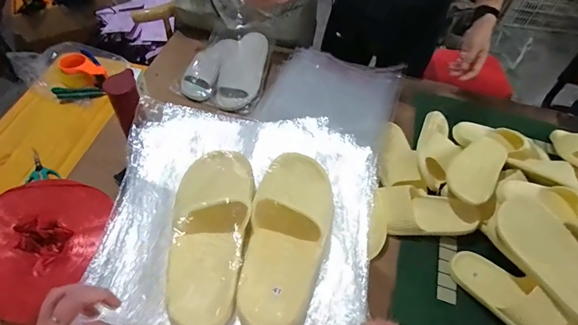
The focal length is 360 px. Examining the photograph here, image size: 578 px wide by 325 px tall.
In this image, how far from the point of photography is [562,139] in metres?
0.983

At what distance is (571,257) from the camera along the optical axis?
2.352ft

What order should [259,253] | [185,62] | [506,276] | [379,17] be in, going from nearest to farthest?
[259,253]
[506,276]
[185,62]
[379,17]

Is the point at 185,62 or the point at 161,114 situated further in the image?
the point at 185,62

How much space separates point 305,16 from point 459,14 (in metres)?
0.476

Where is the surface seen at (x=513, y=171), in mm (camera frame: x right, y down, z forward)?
(554, 23, 937)

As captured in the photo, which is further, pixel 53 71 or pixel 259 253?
pixel 53 71

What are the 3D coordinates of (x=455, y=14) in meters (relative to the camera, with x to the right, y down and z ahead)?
(0.464, -0.416, 1.060)

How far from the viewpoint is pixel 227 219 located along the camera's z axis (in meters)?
0.454

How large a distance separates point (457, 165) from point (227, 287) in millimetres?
638

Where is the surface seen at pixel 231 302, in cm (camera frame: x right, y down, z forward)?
(-7.1, 17.1, 43.4)

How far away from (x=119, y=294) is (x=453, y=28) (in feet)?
3.561

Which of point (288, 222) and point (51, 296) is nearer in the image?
point (51, 296)

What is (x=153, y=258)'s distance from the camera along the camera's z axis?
467mm

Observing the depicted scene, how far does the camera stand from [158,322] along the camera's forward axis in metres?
0.414

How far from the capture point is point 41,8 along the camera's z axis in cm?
179.5

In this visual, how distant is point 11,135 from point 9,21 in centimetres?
126.6

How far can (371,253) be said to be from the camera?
80.8cm

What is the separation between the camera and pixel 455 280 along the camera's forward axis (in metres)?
0.793

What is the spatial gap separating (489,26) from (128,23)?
128.6 centimetres

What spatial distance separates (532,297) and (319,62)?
0.753 m

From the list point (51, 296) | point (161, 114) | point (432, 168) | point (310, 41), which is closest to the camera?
point (51, 296)

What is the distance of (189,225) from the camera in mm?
446
